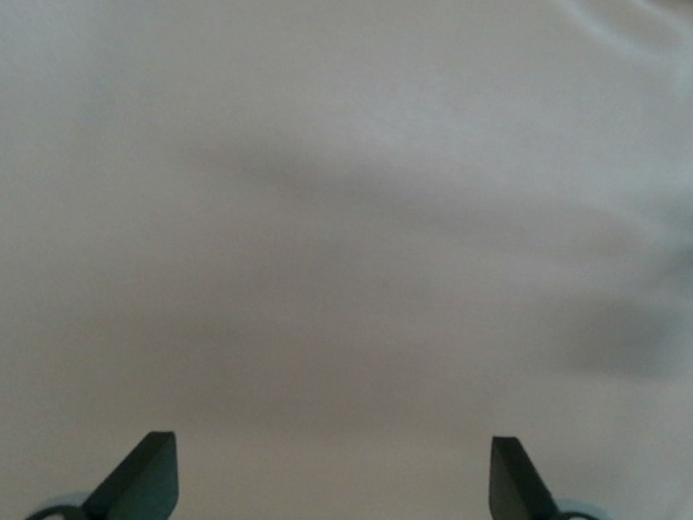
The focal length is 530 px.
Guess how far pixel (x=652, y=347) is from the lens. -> 83.1 cm
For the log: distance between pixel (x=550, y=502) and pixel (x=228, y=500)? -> 60.3 cm
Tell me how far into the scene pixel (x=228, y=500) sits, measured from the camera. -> 63.6 cm
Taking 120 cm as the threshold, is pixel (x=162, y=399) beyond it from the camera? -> no
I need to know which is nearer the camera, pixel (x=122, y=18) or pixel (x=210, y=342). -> pixel (x=122, y=18)
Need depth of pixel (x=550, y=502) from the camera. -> 11.3 cm
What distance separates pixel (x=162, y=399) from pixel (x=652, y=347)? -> 73.5 cm
